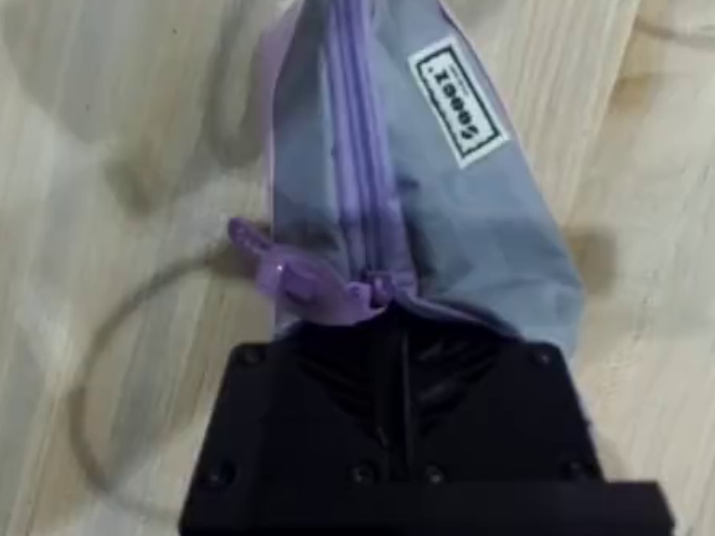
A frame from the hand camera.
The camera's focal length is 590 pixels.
Compute the norm of the vector from pixel (306,113) to pixel (182,324). (Unit: centimeters) I'd say 11.3 centimetres.
How far back from the lens is pixel (182,324) (centimeters)? The depth is 25.0 centimetres.
I need to know which is nearer the camera, pixel (306,113) or pixel (549,185). Pixel (306,113), it seems.
For pixel (252,179) and pixel (321,115), whose distance to the camera is larger? Looks like pixel (252,179).
